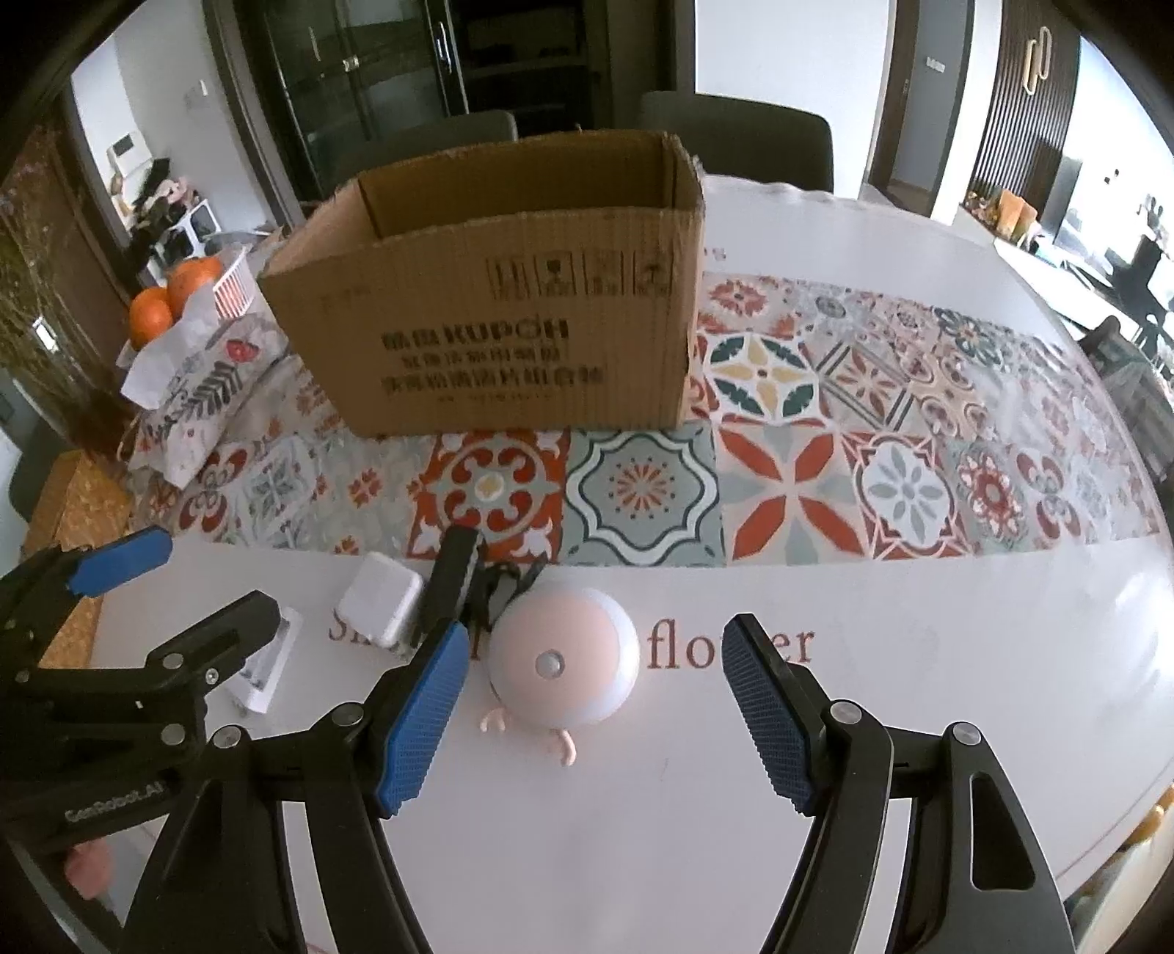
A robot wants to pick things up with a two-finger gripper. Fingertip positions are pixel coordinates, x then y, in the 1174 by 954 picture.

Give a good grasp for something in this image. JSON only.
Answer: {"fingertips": [[493, 715], [635, 603]]}

